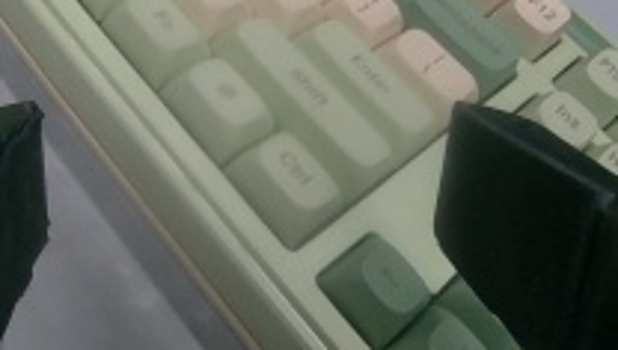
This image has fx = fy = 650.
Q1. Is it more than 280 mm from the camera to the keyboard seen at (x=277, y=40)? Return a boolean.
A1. false

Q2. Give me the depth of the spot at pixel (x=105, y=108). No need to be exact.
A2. Relative to the camera, the spot at pixel (x=105, y=108) sits at a depth of 141 mm.

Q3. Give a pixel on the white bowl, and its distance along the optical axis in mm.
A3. I don't see any white bowl in this image.

